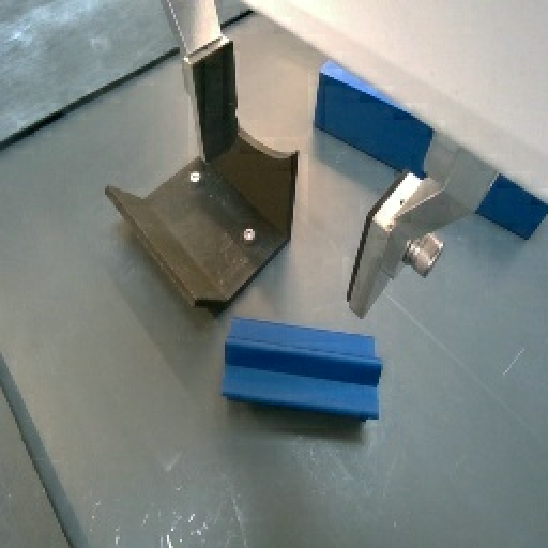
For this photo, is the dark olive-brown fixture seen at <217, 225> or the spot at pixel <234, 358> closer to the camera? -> The spot at pixel <234, 358>
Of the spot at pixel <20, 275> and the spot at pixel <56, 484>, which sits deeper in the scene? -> The spot at pixel <20, 275>
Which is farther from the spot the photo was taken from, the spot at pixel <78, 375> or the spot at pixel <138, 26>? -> The spot at pixel <138, 26>
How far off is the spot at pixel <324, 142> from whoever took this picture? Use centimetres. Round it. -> 37 centimetres
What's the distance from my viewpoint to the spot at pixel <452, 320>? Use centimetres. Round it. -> 27 centimetres
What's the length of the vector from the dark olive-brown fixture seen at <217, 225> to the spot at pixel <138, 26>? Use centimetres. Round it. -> 25 centimetres
